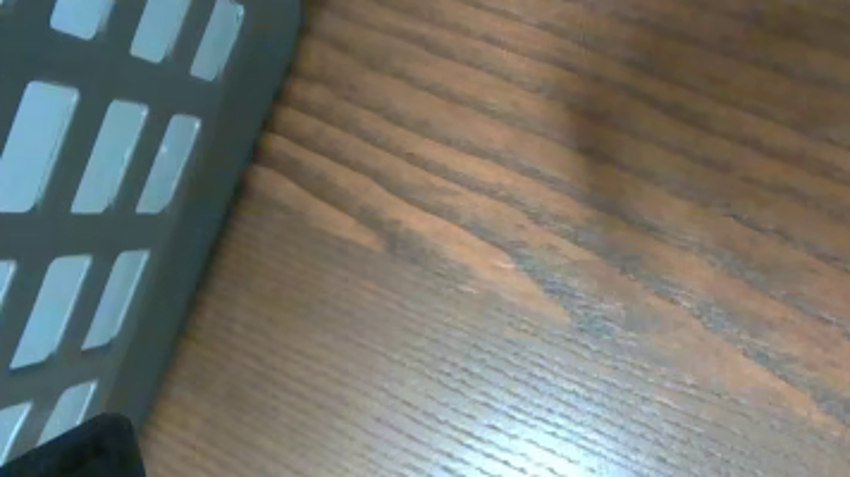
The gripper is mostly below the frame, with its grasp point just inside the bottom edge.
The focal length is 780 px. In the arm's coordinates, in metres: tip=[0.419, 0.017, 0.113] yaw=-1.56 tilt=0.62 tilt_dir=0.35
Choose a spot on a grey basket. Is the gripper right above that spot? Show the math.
Grey basket: at (20, 3)
Spot straight below the gripper: (600, 365)
Gap right in the image ≈ -0.080 m
Gap up in the image ≈ 0.066 m
Image right, in the arm's axes = (cos(yaw), sin(yaw)) = (cos(-1.56), sin(-1.56)) = (0.011, -1.000)
Image up, in the arm's axes = (-sin(yaw), cos(yaw)) = (1.000, 0.011)
Move = gap right × image right + gap up × image up = -0.080 × (0.011, -1.000) + 0.066 × (1.000, 0.011) = (0.065, 0.081) m
Target = tip + move = (0.419, 0.017) + (0.065, 0.081) = (0.484, 0.098) m
Distance to move = √(0.065² + 0.081²) = 0.104 m
Lined up (within 0.02 m)? 0.104 ≥ 0.02, so no
